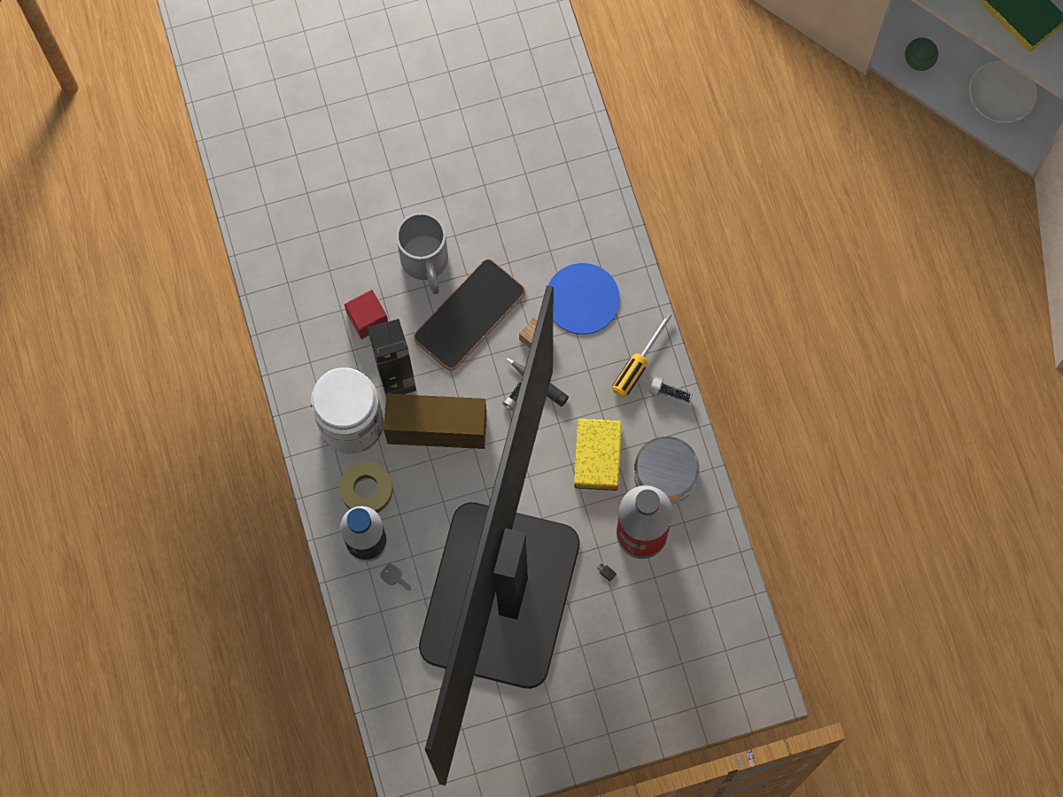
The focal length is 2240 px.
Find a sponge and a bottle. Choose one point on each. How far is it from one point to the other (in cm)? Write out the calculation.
Sponge: pixel (598, 454), depth: about 291.9 cm
Bottle: pixel (363, 534), depth: about 280.3 cm
Offset in the image plane: about 31.3 cm
Depth offset = 291.9 - 280.3 = 11.6 cm
Straight-line distance = sqrt(offset in the image plane^2 + depth offset^2) = sqrt(31.3^2 + 11.6^2) = 33.4 cm
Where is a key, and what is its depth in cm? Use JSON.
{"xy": [393, 576], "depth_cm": 289.9}
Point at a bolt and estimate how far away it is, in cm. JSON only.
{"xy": [668, 390], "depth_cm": 295.0}
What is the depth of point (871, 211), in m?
3.77
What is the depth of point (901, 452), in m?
3.66
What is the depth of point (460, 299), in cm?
299.8
